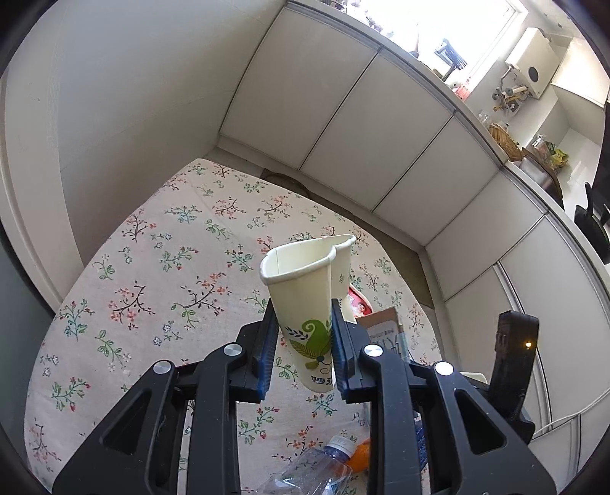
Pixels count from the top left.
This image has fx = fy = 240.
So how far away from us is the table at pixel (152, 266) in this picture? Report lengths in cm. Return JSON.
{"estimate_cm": 23.8}

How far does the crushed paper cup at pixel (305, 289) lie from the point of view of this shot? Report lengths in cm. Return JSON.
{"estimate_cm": 8.6}

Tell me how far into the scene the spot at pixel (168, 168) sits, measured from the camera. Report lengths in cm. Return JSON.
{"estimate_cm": 59.2}

